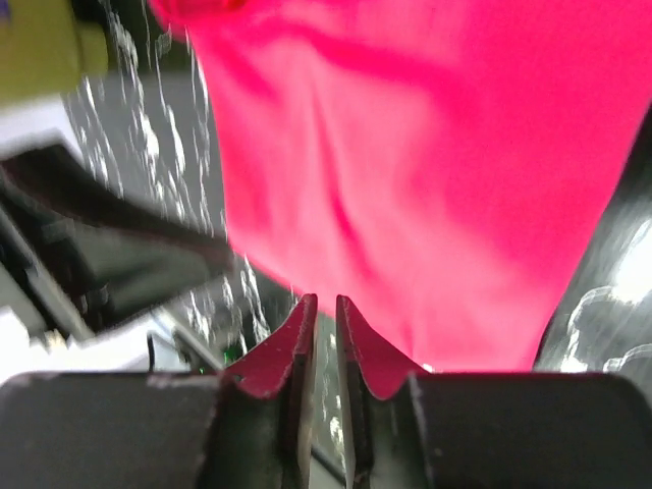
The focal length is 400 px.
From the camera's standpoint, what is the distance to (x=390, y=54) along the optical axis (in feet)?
0.515

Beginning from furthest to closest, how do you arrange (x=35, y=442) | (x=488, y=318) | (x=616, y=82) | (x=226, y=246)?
(x=226, y=246), (x=488, y=318), (x=616, y=82), (x=35, y=442)

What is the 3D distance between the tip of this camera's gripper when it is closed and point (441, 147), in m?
0.078

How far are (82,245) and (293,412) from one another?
0.169m

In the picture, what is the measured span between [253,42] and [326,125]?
0.064 metres

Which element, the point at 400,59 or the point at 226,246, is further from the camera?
the point at 226,246

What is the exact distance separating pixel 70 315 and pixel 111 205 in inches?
2.39

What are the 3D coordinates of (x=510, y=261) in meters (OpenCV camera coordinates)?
(0.076, 0.005, 0.166)

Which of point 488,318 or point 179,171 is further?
point 179,171

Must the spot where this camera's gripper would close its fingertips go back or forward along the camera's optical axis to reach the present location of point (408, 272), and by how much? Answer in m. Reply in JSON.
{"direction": "forward", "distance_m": 0.057}

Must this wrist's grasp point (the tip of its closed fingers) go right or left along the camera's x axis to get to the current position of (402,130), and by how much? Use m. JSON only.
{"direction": "right", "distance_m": 0.033}

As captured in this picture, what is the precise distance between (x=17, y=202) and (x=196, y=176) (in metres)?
0.175

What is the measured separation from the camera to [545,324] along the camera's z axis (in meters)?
0.166

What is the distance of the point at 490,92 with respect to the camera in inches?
5.50

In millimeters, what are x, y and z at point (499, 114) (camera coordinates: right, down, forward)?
(60, -48, 141)

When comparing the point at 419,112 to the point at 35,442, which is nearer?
the point at 35,442

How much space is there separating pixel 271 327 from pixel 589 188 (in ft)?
0.999

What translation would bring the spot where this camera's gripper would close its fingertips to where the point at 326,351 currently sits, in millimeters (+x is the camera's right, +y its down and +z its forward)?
(-1, 66, 181)

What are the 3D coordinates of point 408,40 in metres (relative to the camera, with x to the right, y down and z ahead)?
(0.029, -0.079, 0.150)

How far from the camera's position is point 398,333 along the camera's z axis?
0.230 m

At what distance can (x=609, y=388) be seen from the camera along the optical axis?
1.30 inches

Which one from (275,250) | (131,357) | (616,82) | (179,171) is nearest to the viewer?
(616,82)

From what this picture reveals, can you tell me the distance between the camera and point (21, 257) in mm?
185

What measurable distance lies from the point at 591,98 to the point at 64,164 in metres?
0.241

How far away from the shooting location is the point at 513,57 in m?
0.130

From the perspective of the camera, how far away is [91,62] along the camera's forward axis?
352mm

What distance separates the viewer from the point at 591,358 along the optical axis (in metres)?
0.169
